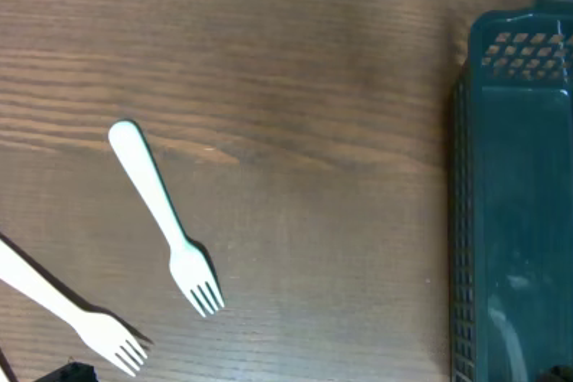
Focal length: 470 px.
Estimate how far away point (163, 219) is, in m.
0.35
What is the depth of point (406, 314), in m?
0.35
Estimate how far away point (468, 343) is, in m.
0.30
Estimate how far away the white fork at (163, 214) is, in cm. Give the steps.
Physical size ≈ 16.2 cm
Opposite edges: (117, 122), (212, 313)
Apparent size = √((212 − 117)² + (313 − 122)²) = 213 px
Depth = focal length × physical size ÷ apparent size = 470 × 16.2 ÷ 213 = 35.7 cm
